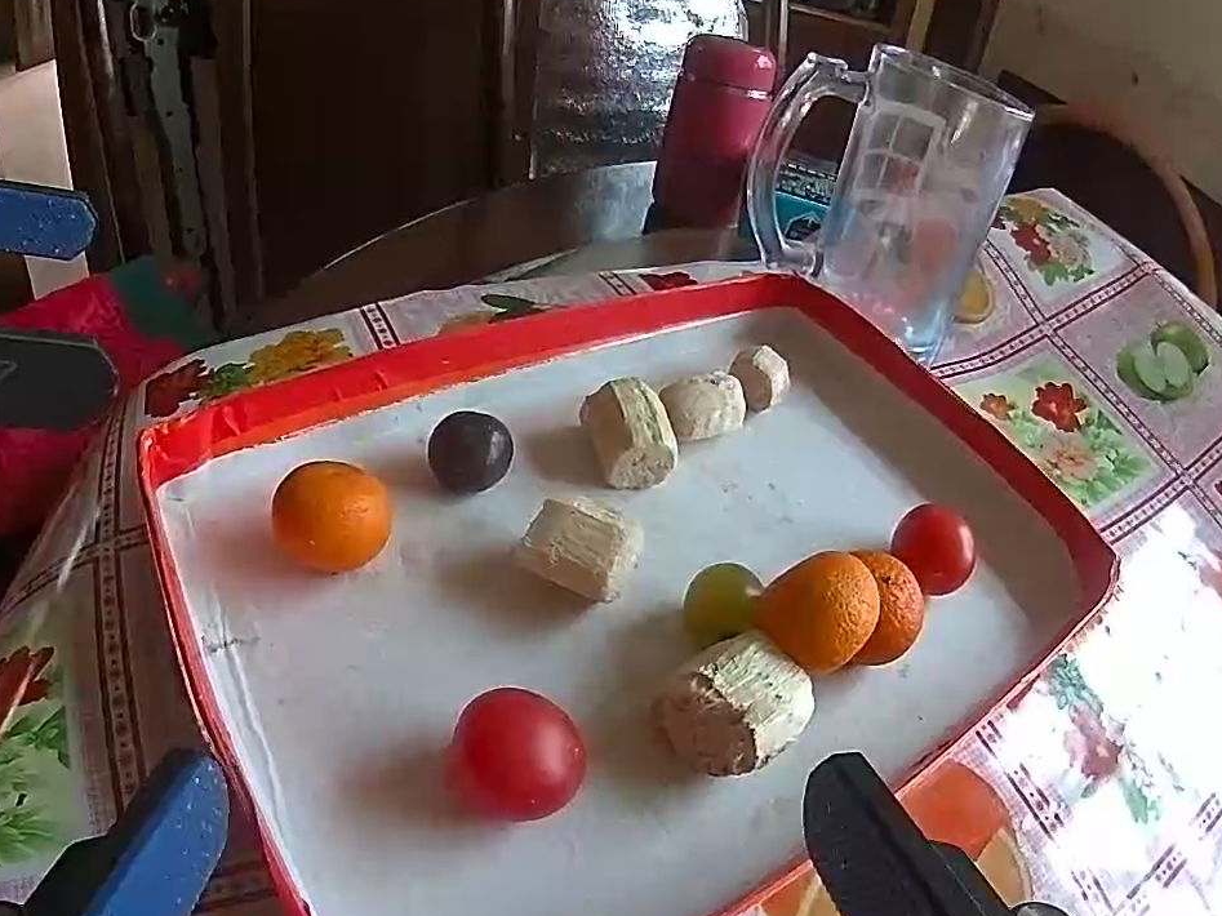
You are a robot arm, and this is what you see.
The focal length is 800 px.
As the camera sees it, on which side, right or left, is the red tomato at (515, 755) free to be touched without a sideways swipe also catching the orange at (329, 516)? Answer: right
If a visual-servo error is the red tomato at (515, 755)'s pixel position minus the orange at (329, 516)'s, does the x part of that error point left or right? Answer: right
